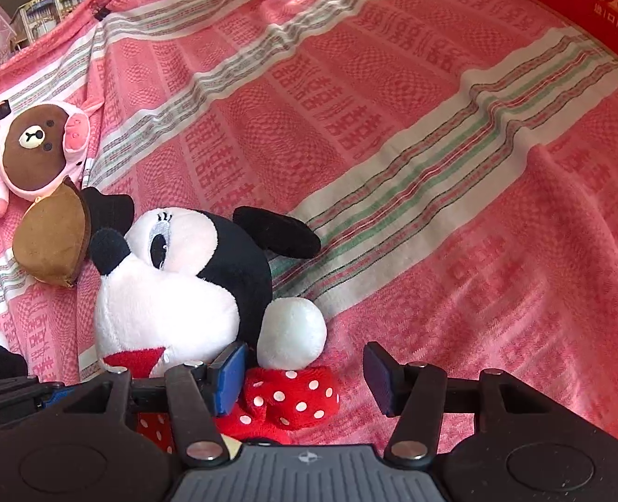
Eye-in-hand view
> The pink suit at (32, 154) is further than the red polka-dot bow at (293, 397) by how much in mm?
167 mm
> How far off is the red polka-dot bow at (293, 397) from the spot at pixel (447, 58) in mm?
261 mm
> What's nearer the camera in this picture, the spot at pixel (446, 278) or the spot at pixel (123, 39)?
the spot at pixel (446, 278)
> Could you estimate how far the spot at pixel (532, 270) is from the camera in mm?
161 mm
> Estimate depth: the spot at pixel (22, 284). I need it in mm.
334 mm
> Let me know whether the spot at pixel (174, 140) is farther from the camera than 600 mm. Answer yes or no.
no
